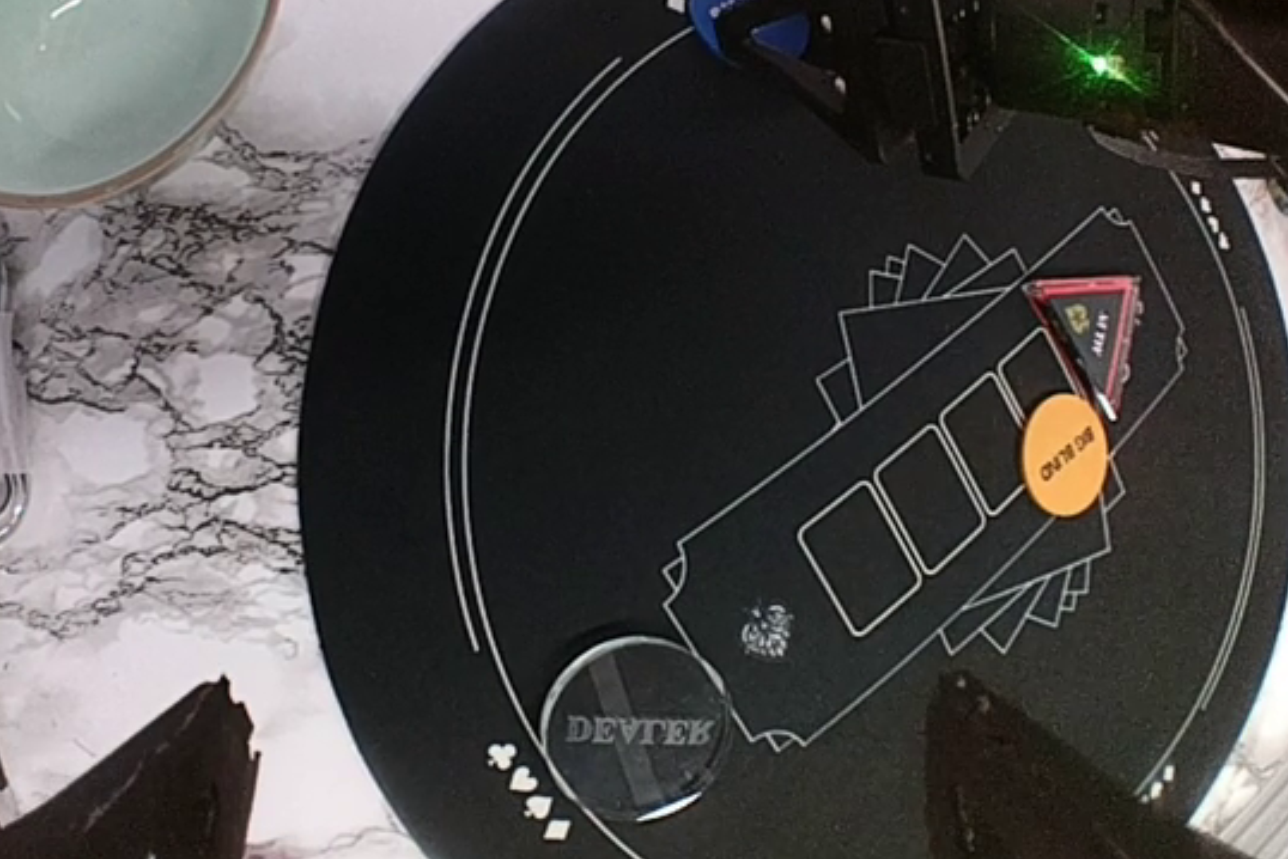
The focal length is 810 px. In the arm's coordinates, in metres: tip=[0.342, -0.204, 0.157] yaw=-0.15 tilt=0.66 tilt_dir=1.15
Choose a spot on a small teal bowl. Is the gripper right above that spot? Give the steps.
Small teal bowl: at (92, 22)
Going straight down, the gripper lands at: (489, 591)
Error right in the image ≈ -0.133 m
Error up in the image ≈ 0.172 m
Image right, in the arm's axes = (cos(yaw), sin(yaw)) = (cos(-0.15), sin(-0.15)) = (0.989, -0.149)
Image up, in the arm's axes = (-sin(yaw), cos(yaw)) = (0.149, 0.989)
Move = error right × image right + error up × image up = -0.133 × (0.989, -0.149) + 0.172 × (0.149, 0.989) = (-0.106, 0.190) m
New position = tip + move = (0.342, -0.204) + (-0.106, 0.190) = (0.236, -0.014) m
Length of the move = √((-0.106)² + 0.190²) = 0.218 m
Lined up (within 0.02 m)? 0.218 ≥ 0.02, so no
